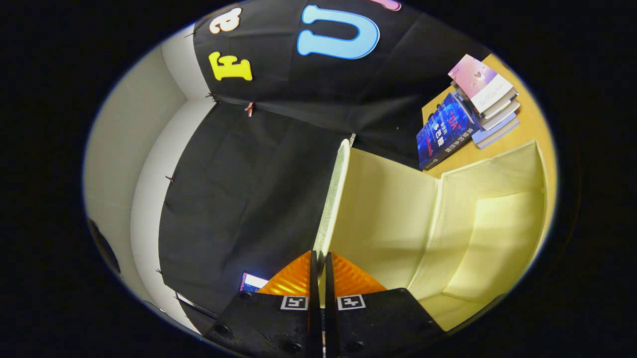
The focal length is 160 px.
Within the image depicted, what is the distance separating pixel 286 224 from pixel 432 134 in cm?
82.7

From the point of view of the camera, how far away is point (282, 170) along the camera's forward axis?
89.7cm

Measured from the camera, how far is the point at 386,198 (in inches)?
8.14

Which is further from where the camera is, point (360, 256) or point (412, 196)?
point (412, 196)

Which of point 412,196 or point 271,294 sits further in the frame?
point 412,196

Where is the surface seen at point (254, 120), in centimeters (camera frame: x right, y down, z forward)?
(-45.9, -49.4, 93.7)

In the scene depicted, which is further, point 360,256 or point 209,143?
point 209,143

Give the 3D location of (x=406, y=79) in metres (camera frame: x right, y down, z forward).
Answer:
(0.369, -0.542, 0.503)

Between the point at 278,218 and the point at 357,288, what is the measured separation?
824mm

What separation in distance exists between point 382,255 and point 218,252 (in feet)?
3.323

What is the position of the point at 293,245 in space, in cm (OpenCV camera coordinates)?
(-16.3, 38.0, 82.9)

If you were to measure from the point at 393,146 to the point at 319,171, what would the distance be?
1.601ft

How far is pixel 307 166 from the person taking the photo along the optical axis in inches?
35.87

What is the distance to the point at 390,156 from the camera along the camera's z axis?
3.006 ft

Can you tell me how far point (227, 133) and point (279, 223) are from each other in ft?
2.491

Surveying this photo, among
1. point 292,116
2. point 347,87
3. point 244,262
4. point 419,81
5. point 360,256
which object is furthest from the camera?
point 292,116

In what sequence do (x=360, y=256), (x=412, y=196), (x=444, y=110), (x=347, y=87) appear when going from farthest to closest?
1. (x=347, y=87)
2. (x=444, y=110)
3. (x=412, y=196)
4. (x=360, y=256)

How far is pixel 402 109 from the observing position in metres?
0.723

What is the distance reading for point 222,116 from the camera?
3.044 feet

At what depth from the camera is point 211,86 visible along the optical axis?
74.5 centimetres

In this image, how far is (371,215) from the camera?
19.6 cm

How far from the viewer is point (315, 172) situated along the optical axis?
908 mm

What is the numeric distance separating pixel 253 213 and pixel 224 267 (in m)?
0.488
